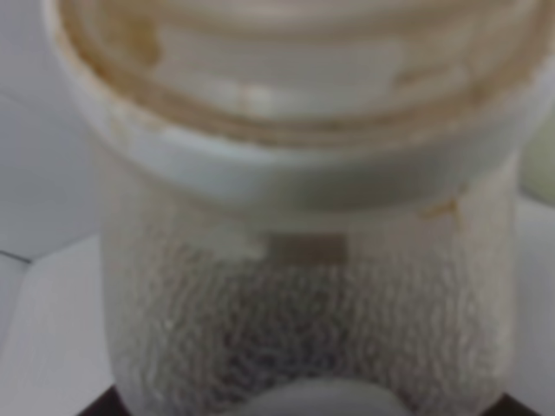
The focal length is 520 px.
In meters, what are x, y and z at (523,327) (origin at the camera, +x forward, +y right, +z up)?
(0.261, 0.122, -0.057)

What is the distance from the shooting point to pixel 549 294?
259 millimetres

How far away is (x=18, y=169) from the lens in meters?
0.497

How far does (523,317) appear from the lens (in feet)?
0.862

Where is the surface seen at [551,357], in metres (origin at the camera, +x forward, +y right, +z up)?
(0.246, 0.129, -0.068)

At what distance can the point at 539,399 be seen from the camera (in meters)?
0.242

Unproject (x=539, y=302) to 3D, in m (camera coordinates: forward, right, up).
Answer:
(0.260, 0.130, -0.045)

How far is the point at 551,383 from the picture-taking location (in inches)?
9.49

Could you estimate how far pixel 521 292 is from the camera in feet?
0.882

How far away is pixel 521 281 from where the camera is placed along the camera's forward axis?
10.67 inches

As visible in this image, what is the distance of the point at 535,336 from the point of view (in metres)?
0.255

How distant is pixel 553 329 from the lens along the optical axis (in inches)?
9.85
